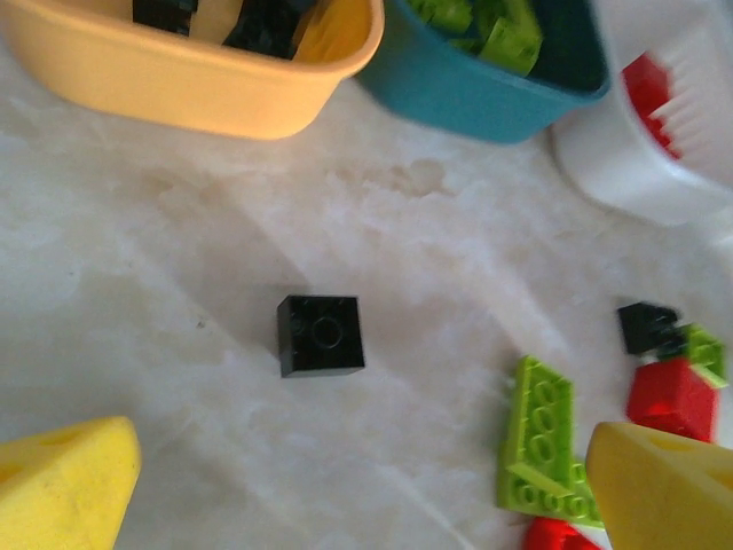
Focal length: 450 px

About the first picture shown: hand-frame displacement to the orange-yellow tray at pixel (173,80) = 7.4cm to the left / 6.5cm up / 12.0cm forward
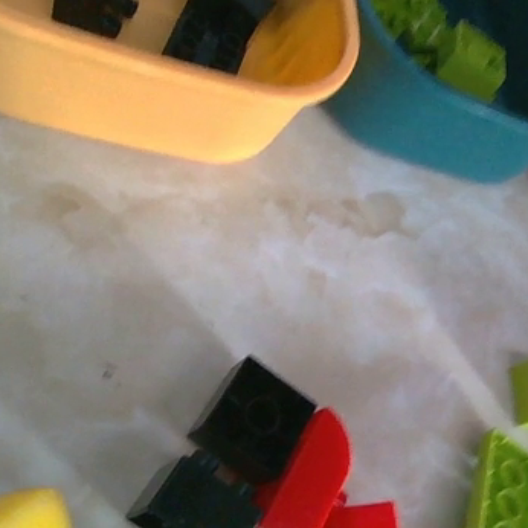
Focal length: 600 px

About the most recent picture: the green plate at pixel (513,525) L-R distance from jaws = 7.1cm to the right
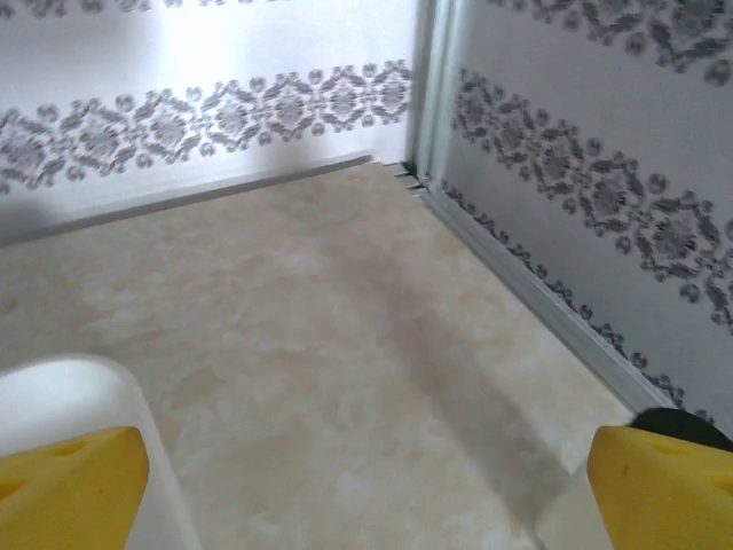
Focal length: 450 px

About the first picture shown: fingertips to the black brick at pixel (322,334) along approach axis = 8.9cm
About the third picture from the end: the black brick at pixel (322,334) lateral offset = 1.7cm to the left
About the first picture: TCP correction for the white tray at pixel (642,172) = 17.9cm to the right / 0.8cm up
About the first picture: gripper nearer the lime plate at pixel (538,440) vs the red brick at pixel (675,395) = the lime plate
